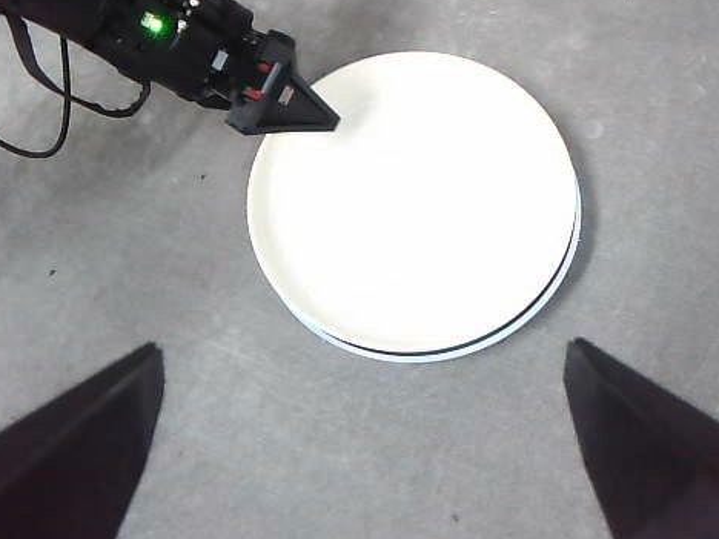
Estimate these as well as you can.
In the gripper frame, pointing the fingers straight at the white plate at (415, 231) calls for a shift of 3.3 centimeters to the right and 11.0 centimeters down.
